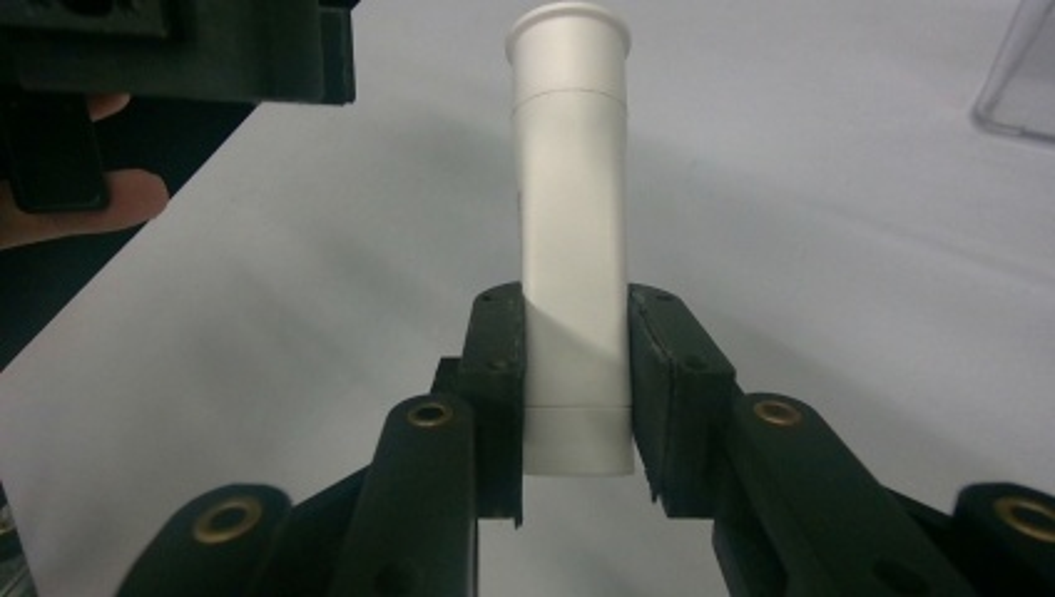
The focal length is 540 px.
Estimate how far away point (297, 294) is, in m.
0.23
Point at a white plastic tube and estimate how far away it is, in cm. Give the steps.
Position in the image: (568, 38)
Edges: (524, 239), (624, 238)
Apparent size = √((624 - 524)² + (239 - 238)²) = 100 px
True size ≈ 1.6 cm
Depth = focal length · true size / apparent size = 540 · 1.6 / 100 = 8.6 cm
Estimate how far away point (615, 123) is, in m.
0.09
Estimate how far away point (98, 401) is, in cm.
24.6
